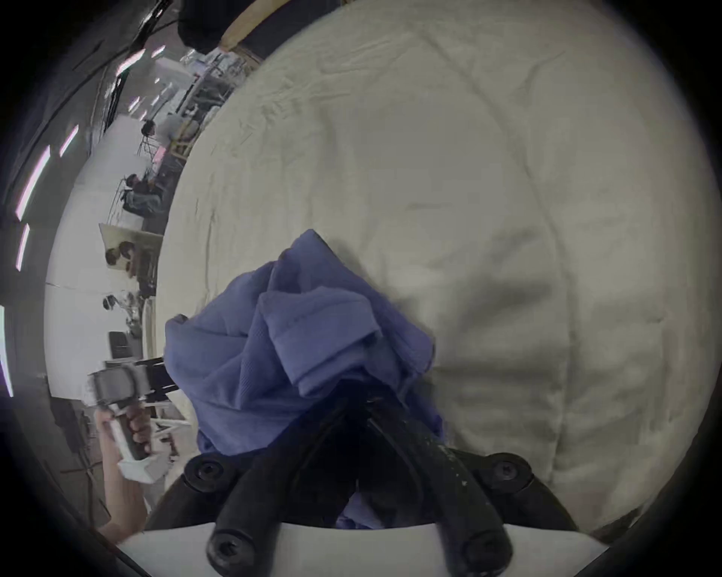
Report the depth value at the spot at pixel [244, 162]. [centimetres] 19.2
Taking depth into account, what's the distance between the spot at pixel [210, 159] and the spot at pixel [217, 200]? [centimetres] 20.7
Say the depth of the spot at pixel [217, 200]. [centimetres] 22.2
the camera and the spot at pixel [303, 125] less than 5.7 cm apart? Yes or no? no
